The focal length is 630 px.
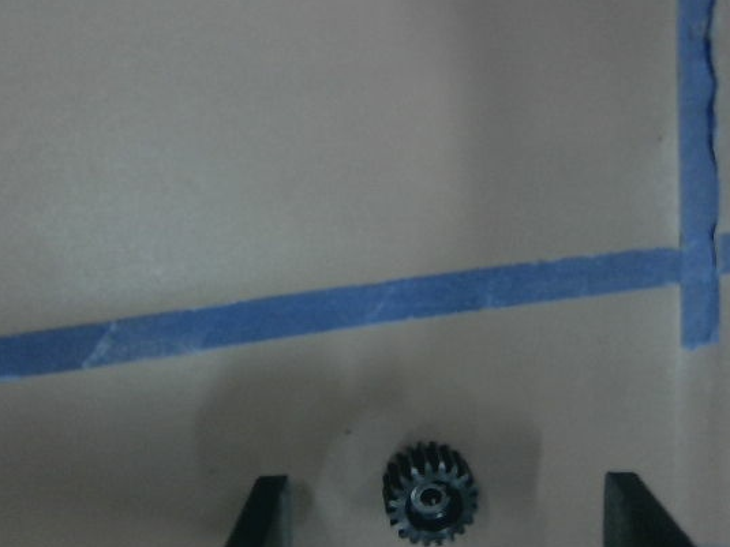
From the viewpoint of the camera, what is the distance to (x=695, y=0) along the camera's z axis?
0.444 ft

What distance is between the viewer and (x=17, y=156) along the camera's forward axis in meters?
0.133

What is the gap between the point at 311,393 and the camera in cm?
14.8

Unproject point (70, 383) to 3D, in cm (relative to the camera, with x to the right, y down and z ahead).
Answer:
(-6.5, 2.5, 14.4)

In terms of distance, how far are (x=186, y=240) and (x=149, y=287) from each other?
0.013 metres

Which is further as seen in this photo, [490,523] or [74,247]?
[490,523]

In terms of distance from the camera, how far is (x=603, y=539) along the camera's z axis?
0.151 m

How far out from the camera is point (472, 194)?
14.1 cm

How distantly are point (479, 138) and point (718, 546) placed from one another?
0.124 meters

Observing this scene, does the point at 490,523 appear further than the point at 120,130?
Yes

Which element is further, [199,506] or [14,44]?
[199,506]

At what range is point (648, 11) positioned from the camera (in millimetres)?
135

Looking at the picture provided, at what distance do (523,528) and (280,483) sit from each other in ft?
0.207

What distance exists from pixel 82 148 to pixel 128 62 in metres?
0.020

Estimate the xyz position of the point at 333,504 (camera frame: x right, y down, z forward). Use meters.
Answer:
(-0.008, 0.056, 0.154)

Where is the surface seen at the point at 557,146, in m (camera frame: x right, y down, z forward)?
(0.043, -0.028, 0.140)

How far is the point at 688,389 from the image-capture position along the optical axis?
155 mm

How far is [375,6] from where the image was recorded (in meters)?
0.131

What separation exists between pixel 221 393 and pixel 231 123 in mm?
60

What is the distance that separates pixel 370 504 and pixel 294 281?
59mm

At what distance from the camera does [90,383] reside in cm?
14.4
